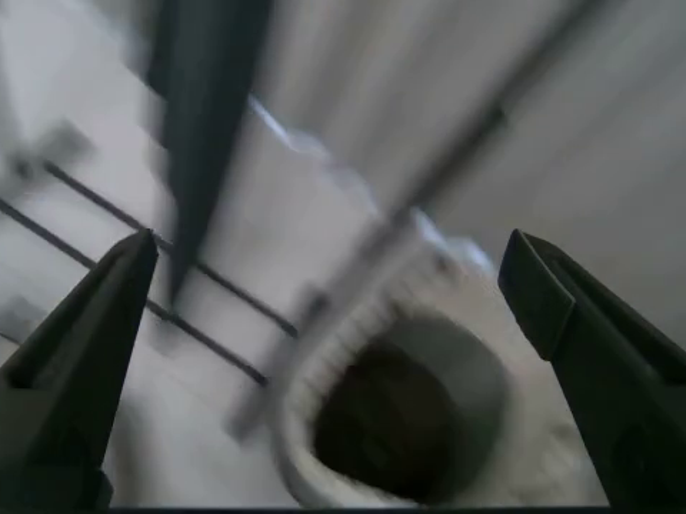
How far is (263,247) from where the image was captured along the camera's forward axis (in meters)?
1.162

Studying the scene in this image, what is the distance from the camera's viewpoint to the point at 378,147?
1.294 meters

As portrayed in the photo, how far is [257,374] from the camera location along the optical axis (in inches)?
39.37

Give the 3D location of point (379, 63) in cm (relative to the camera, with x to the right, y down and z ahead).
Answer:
(8.4, -46.3, 111.6)

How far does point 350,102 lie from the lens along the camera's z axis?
122.5 centimetres

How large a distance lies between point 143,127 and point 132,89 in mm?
144

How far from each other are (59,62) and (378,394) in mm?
1203

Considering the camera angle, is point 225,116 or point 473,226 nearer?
point 225,116

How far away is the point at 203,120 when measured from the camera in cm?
40.9

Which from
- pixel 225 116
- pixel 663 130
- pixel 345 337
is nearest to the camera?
pixel 225 116

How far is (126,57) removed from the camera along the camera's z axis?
4.205ft

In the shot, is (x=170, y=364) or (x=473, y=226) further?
(x=473, y=226)

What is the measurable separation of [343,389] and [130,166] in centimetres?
75.1

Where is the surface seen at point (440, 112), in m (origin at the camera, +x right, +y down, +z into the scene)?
(0.231, -0.348, 1.135)

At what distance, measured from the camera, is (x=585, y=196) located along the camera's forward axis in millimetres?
1180

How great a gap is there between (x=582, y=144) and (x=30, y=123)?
130.0 centimetres

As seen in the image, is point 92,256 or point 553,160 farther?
point 553,160

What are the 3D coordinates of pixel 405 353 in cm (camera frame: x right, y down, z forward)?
(13.1, 20.9, 102.1)

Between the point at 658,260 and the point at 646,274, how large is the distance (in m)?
0.053

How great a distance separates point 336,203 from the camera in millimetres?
1347

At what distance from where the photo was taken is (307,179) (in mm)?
1345

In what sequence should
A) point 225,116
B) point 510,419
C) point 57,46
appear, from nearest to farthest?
point 225,116 → point 510,419 → point 57,46

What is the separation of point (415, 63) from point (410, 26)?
82 millimetres
